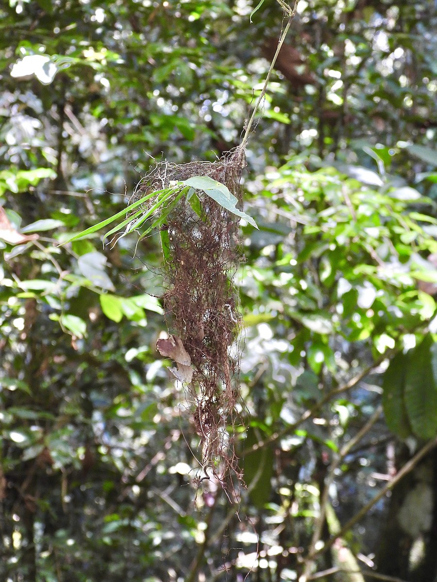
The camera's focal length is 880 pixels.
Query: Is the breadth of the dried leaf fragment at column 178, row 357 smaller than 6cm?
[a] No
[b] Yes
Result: [b] Yes
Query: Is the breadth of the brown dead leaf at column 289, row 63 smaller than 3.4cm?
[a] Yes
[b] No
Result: [b] No
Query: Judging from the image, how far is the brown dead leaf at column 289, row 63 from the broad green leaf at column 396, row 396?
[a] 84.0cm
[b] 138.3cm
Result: [a] 84.0cm
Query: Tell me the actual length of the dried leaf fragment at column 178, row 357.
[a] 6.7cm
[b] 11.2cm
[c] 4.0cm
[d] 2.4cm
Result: [a] 6.7cm
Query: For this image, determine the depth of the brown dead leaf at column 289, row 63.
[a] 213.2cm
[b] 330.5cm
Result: [a] 213.2cm
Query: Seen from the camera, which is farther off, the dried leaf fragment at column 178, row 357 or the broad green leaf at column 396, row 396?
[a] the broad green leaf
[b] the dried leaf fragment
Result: [a] the broad green leaf
